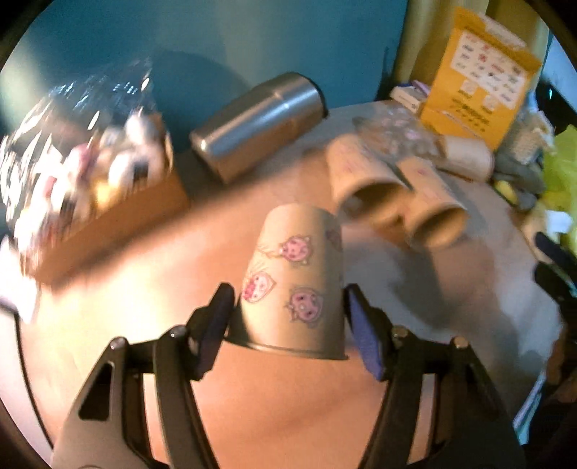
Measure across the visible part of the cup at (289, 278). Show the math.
Physical span ≈ 5.1 cm
Endpoints: (246, 271), (342, 287)
Span in pixels = √((342 − 246)² + (287 − 271)²) = 97 px
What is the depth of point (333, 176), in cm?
19.4
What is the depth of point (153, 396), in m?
0.133
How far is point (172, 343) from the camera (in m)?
0.068
